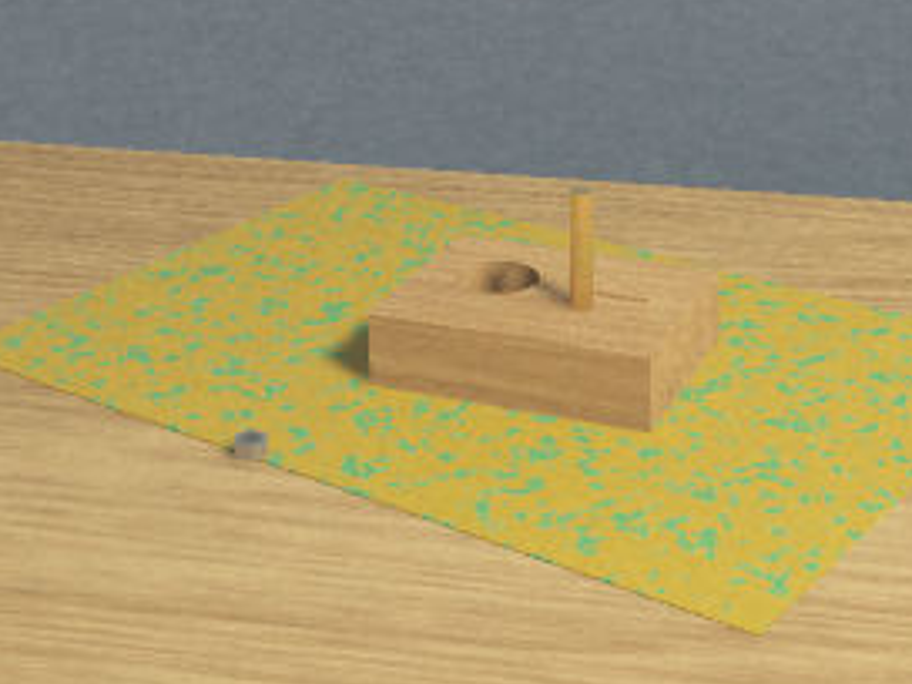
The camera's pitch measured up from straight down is 65°.
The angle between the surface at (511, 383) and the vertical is 0°.
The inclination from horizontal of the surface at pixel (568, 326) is 3°.
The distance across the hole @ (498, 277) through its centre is 1.4 inches.
